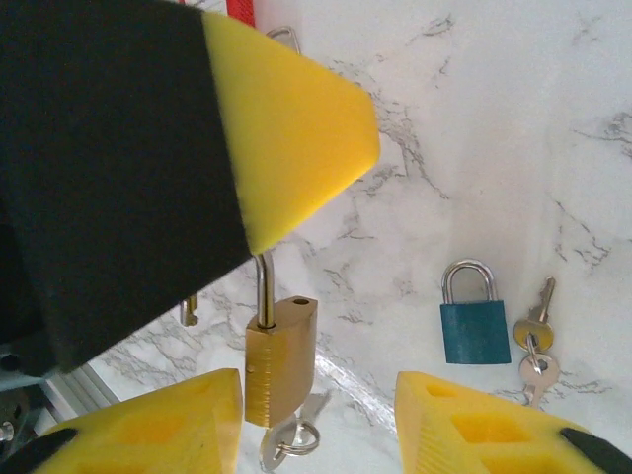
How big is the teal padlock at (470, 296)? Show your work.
True size ≈ 4.3 cm
Edges: (466, 259), (479, 364)
Size in pixels = sqrt((479 - 466)^2 + (364 - 259)^2) = 106 px
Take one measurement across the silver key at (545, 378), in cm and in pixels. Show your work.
True size ≈ 1.2 cm
Edges: (526, 383), (558, 376)
Size in pixels = sqrt((558 - 526)^2 + (383 - 376)^2) = 33 px
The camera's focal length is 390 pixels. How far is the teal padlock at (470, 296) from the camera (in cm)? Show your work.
Distance from the camera = focal length * true size / size in pixels = 390 * 4.3 / 106 = 15.8 cm
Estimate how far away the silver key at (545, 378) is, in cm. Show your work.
Distance from the camera = focal length * true size / size in pixels = 390 * 1.2 / 33 = 14.2 cm
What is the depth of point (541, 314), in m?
0.153
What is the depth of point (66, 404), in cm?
27.5
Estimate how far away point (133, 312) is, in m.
0.057
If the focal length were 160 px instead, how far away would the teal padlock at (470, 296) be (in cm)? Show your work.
Distance from the camera = focal length * true size / size in pixels = 160 * 4.3 / 106 = 6.5 cm
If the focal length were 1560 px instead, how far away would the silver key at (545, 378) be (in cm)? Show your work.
Distance from the camera = focal length * true size / size in pixels = 1560 * 1.2 / 33 = 56.7 cm
